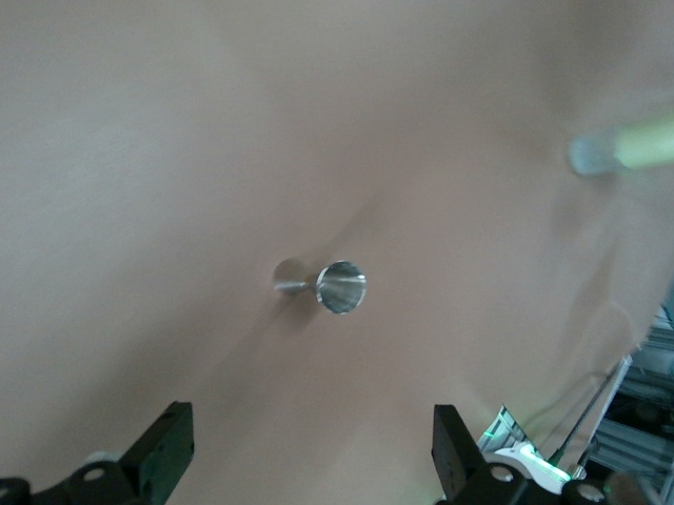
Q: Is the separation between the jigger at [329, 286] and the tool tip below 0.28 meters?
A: yes
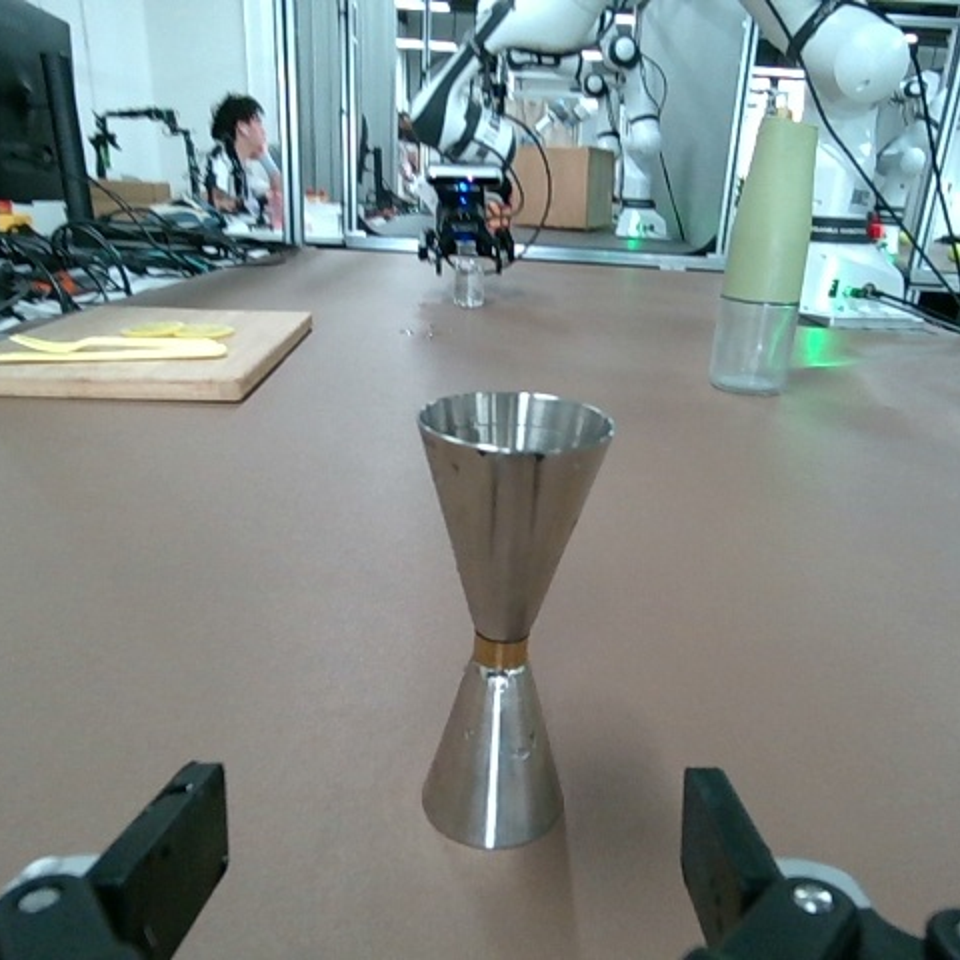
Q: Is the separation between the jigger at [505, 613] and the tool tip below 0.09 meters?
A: yes
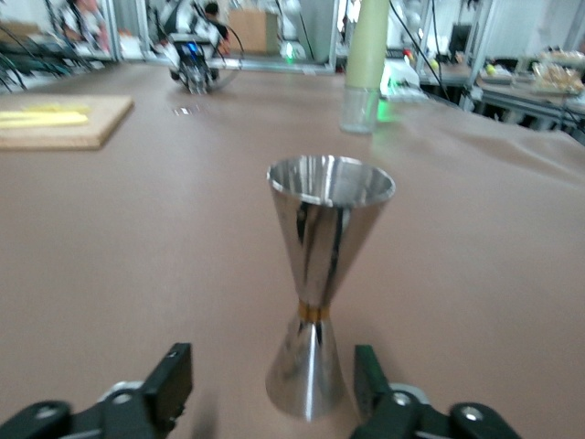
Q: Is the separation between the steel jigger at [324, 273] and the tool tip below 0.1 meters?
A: yes
